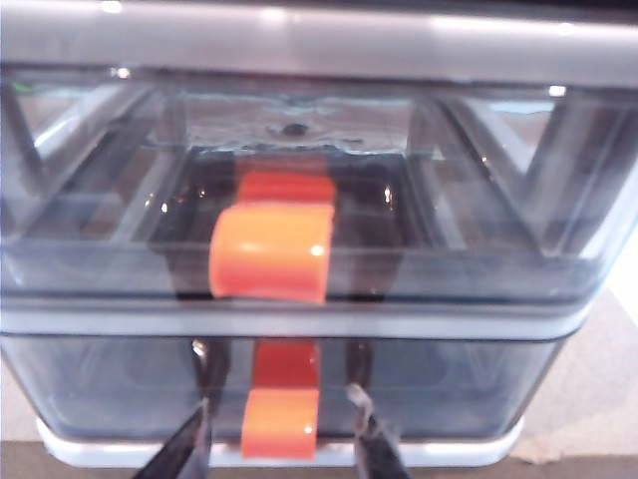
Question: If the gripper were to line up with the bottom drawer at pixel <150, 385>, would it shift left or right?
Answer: My answer: left.

